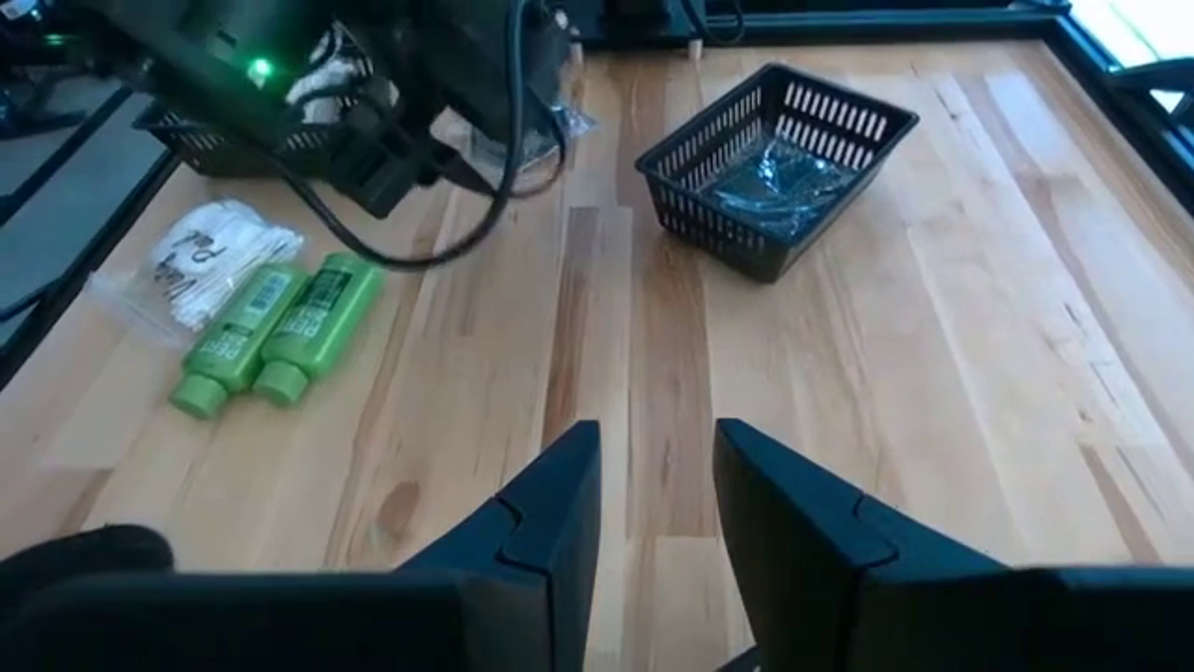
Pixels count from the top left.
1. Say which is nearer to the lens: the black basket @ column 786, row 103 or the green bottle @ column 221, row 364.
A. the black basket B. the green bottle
B
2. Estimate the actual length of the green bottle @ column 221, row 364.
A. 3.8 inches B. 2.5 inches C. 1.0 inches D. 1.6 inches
A
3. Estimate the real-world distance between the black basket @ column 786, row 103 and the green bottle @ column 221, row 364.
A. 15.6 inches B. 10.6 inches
A
